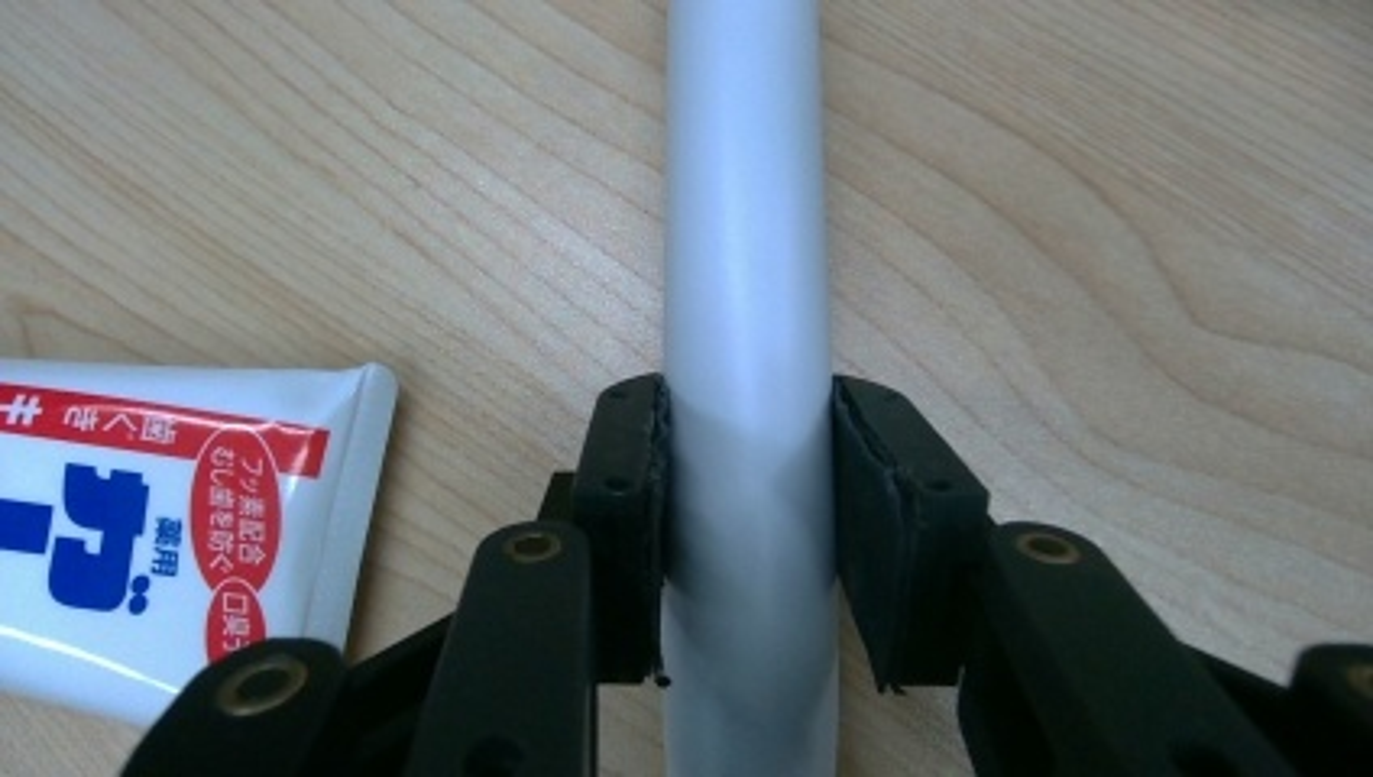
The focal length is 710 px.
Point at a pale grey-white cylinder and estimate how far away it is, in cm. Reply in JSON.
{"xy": [749, 195], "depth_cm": 9.1}
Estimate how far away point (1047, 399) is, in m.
0.111
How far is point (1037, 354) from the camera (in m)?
0.113
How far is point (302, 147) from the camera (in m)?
0.137
